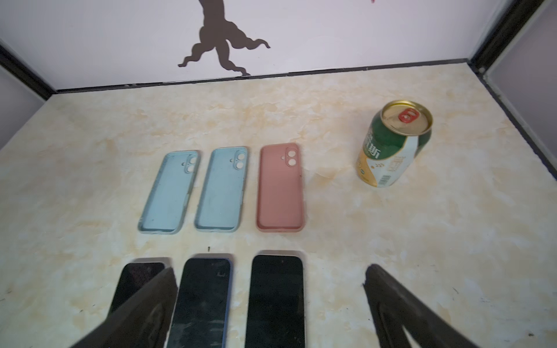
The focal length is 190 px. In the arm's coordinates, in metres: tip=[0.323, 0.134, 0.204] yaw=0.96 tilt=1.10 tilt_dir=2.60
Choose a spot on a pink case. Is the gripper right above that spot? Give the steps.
Pink case: at (280, 187)
Going straight down, the gripper lands at: (294, 303)
Error right in the picture ≈ -0.013 m
Error up in the picture ≈ 0.152 m
Picture right, in the arm's axes = (cos(yaw), sin(yaw)) = (cos(0.96), sin(0.96)) = (0.574, 0.819)
Picture up, in the arm's axes = (-sin(yaw), cos(yaw)) = (-0.819, 0.574)
Move = error right × picture right + error up × picture up = -0.013 × (0.574, 0.819) + 0.152 × (-0.819, 0.574) = (-0.132, 0.077) m
Target = tip + move = (0.323, 0.134) + (-0.132, 0.077) = (0.191, 0.211) m
Length of the move = √((-0.132)² + 0.077²) = 0.153 m
Lined up (within 0.02 m)? 0.153 ≥ 0.02, so no
